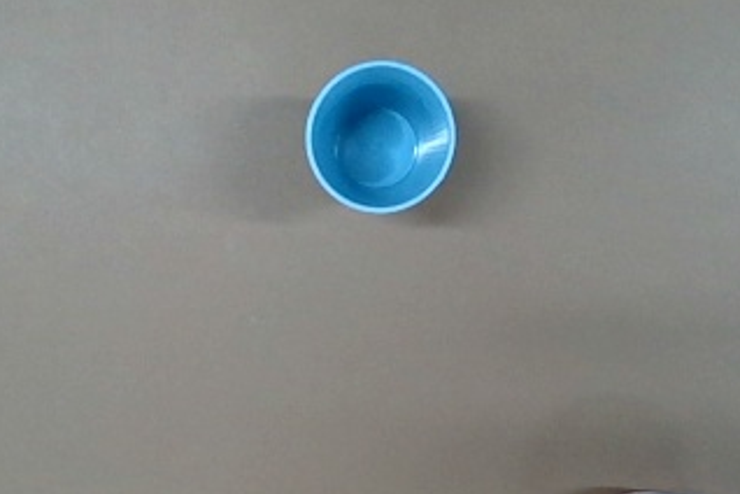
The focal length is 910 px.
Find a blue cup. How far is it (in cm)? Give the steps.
Location: (380, 126)
Opposite edges: (308, 137), (454, 137)
Apparent size = 454 - 308 = 146 px
Actual size: about 8.7 cm
Distance from the camera = focal length * actual size / apparent size = 910 * 8.7 / 146 = 54.2 cm
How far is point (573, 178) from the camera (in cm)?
60.6
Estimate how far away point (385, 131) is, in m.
0.59
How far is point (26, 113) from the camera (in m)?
0.61
